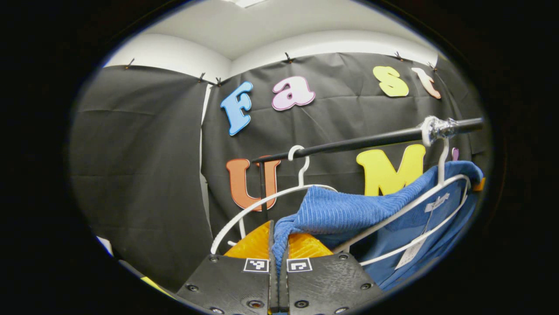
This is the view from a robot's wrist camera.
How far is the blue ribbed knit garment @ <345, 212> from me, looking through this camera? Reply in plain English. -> 10.6 cm.
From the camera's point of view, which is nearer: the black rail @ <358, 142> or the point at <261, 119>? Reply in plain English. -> The black rail @ <358, 142> is closer.
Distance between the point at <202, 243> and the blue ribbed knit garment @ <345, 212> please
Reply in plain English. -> That's roughly 81.6 cm.
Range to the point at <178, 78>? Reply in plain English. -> Roughly 57.2 cm from the viewpoint.
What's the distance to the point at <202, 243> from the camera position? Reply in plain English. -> Looks like 55.8 cm.
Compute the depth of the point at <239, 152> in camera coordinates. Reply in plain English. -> Roughly 67.7 cm from the viewpoint.
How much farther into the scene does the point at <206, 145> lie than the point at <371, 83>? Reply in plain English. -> Approximately 26.1 cm.
